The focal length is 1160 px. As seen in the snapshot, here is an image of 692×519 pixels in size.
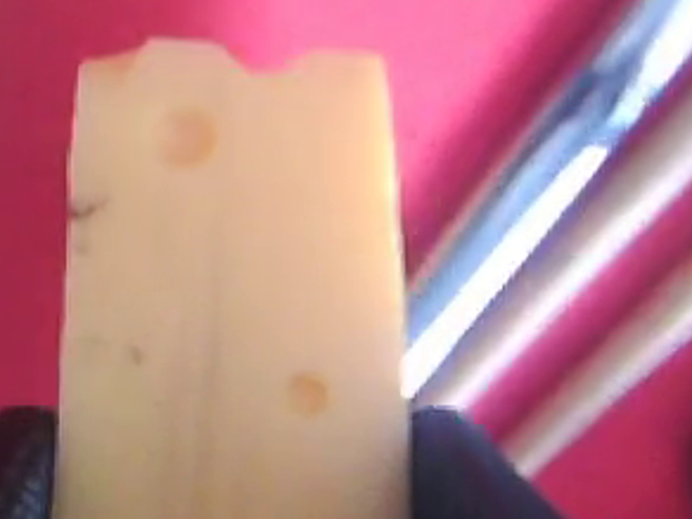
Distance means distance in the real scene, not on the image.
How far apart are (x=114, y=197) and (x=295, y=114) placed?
19 mm

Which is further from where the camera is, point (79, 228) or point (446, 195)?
point (446, 195)

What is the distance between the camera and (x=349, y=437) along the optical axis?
106 millimetres

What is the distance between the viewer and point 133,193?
0.109 meters

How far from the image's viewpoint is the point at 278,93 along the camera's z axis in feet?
0.372

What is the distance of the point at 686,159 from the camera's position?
0.150 m

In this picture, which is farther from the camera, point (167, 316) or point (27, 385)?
point (27, 385)

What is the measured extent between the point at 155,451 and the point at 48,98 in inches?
2.08

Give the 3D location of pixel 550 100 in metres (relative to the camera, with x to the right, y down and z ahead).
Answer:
(0.025, -0.019, 0.145)

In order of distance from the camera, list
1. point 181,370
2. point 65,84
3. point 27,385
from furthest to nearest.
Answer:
point 27,385 > point 65,84 > point 181,370

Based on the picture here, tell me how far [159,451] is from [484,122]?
65 mm

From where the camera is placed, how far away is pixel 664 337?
162mm

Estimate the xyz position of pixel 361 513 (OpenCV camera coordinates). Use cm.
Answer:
(0.1, 2.2, 10.4)

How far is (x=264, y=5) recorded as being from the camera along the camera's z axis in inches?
5.33

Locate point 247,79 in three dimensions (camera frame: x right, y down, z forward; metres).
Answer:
(-0.010, -0.018, 0.113)

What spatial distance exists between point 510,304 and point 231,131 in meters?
0.059

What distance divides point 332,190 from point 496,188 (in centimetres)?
4.3

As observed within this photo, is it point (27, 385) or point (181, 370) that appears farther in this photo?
point (27, 385)

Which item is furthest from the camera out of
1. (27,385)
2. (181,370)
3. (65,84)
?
(27,385)

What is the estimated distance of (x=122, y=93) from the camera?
11.1 centimetres

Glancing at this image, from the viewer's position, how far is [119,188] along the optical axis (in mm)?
109

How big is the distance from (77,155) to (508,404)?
0.081m

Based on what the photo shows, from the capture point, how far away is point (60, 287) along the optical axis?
15.0 cm
